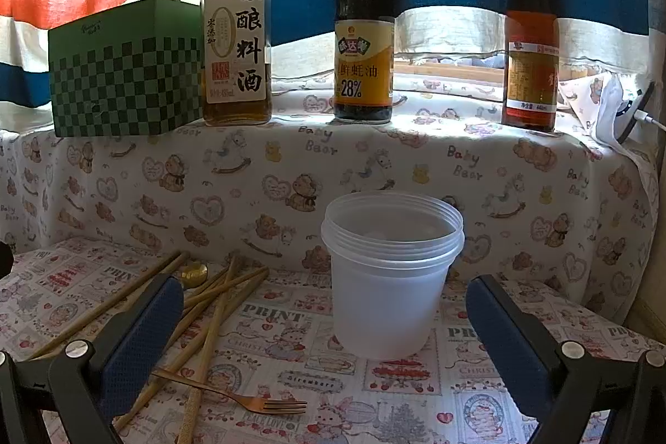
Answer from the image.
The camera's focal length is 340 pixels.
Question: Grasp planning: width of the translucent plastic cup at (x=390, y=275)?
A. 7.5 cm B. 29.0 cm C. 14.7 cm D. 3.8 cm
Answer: A.

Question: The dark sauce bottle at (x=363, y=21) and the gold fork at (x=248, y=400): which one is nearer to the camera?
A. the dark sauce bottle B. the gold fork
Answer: B.

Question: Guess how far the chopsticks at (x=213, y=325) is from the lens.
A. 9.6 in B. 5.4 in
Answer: A.

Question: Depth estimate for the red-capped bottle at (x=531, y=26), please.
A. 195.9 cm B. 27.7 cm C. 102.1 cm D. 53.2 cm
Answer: B.

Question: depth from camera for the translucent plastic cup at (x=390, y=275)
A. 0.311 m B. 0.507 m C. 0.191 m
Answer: C.

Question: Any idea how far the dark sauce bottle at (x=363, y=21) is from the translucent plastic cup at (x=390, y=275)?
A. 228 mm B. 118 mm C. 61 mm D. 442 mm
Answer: A.

